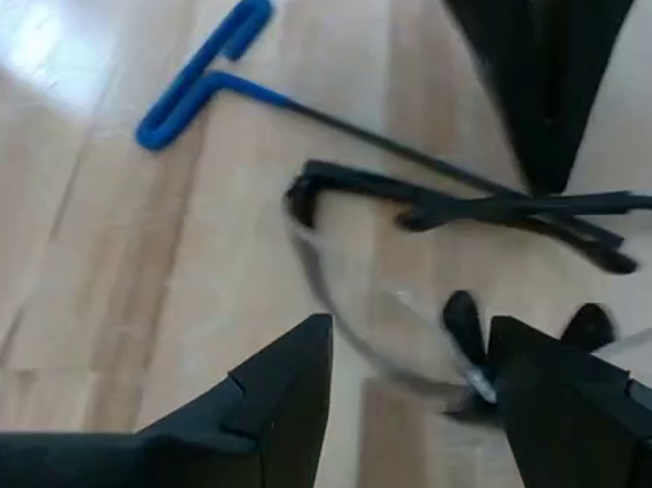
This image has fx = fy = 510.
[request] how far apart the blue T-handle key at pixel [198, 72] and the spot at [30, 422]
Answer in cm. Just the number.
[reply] 13.8
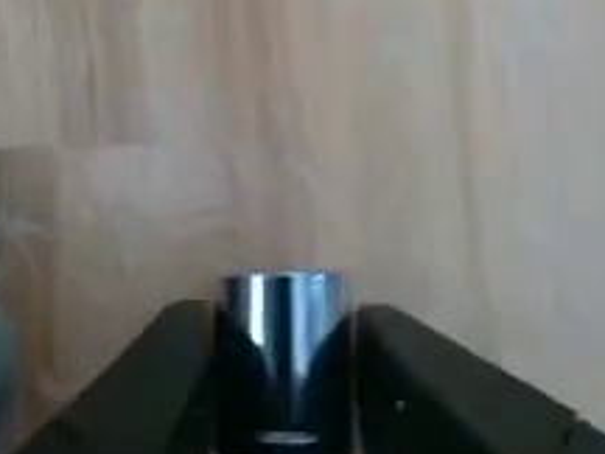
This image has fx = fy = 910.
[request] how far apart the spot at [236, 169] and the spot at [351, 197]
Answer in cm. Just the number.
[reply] 1.5
